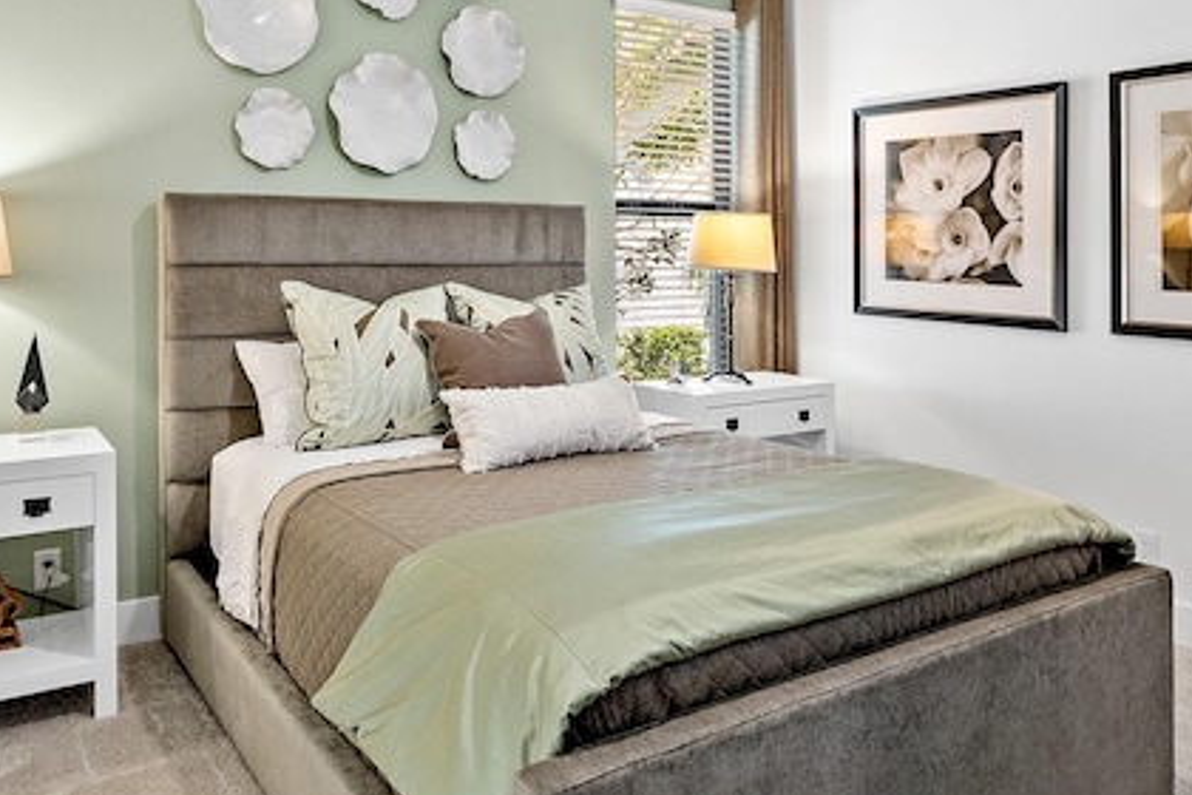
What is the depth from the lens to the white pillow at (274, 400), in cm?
304.1
